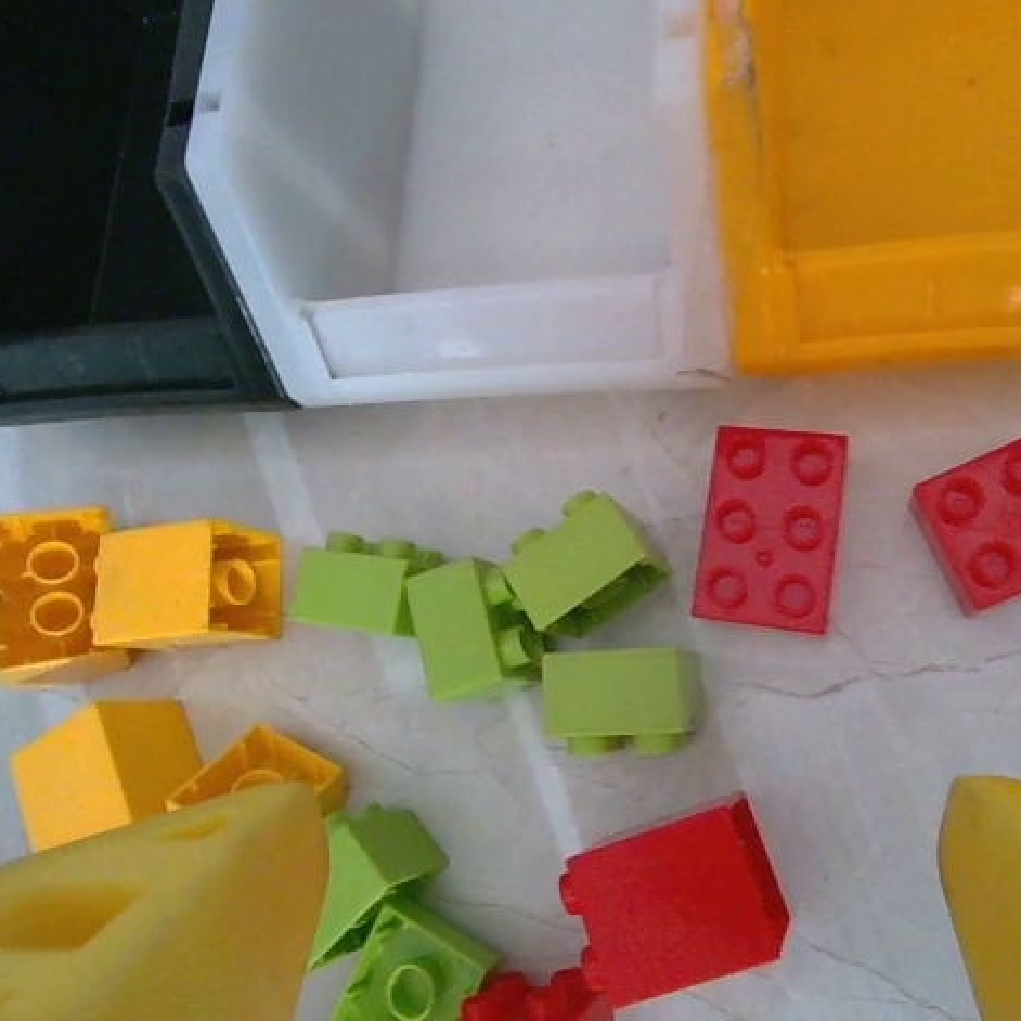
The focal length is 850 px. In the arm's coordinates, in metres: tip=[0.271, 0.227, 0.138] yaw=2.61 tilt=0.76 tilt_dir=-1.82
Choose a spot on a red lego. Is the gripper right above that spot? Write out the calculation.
Red lego: at (677, 905)
Where the gripper would land: (760, 775)
Error right in the image ≈ -0.014 m
Error up in the image ≈ -0.025 m
Image right, in the arm's axes = (cos(yaw), sin(yaw)) = (cos(2.61), sin(2.61)) = (-0.862, 0.507)
Image up, in the arm's axes = (-sin(yaw), cos(yaw)) = (-0.507, -0.862)
Move = error right · image right + error up · image up = -0.014 · (-0.862, 0.507) + (-0.025) · (-0.507, -0.862) = (0.025, 0.014) m
Goal = tip + move = (0.271, 0.227) + (0.025, 0.014) = (0.296, 0.241) m
Distance to move = √(0.025² + 0.014²) = 0.029 m
Lined up (within 0.02 m)? 0.029 ≥ 0.02, so no
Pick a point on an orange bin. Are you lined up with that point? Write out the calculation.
Orange bin: at (1019, 285)
Where the gripper would land: (760, 775)
Error right in the image ≈ 0.065 m
Error up in the image ≈ 0.101 m
Image right, in the arm's axes = (cos(yaw), sin(yaw)) = (cos(2.61), sin(2.61)) = (-0.862, 0.507)
Image up, in the arm's axes = (-sin(yaw), cos(yaw)) = (-0.507, -0.862)
Move = error right · image right + error up · image up = 0.065 · (-0.862, 0.507) + 0.101 · (-0.507, -0.862) = (-0.107, -0.054) m
Goal = tip + move = (0.271, 0.227) + (-0.107, -0.054) = (0.164, 0.173) m
Distance to move = √((-0.107)² + (-0.054)²) = 0.120 m
Lined up (within 0.02 m)? 0.120 ≥ 0.02, so no
